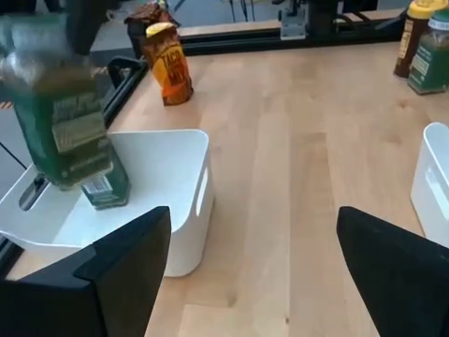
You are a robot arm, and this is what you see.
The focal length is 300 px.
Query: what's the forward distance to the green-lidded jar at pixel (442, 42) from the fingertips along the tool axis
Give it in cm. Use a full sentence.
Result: The gripper's remaining advance to be level with the green-lidded jar at pixel (442, 42) is 33.3 centimetres.
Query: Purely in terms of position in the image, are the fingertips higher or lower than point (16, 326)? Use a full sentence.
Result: In the image, the fingertips appear higher than point (16, 326).
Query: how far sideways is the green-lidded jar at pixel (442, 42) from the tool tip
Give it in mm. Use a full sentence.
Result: Compared with the fingertips, the green-lidded jar at pixel (442, 42) sits off to the side by 274 millimetres right.
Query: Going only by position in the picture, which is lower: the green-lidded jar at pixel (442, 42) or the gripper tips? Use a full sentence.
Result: The gripper tips are lower in the picture.
